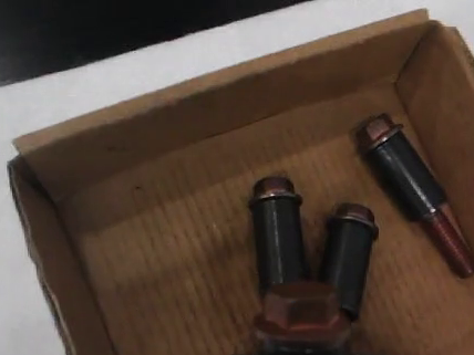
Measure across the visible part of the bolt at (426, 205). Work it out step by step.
True size ≈ 7.4 cm
Edges: (369, 120), (472, 274)
Apparent size = √((472 - 369)² + (274 - 120)²) = 185 px
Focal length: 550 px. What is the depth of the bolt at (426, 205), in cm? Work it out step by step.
Depth = focal length · true size / apparent size = 550 · 7.4 / 185 = 22.0 cm
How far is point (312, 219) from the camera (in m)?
0.21
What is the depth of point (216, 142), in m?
0.21
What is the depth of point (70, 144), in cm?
16.2
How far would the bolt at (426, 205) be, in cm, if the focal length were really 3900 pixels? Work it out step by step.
Depth = focal length · true size / apparent size = 3900 · 7.4 / 185 = 156.0 cm
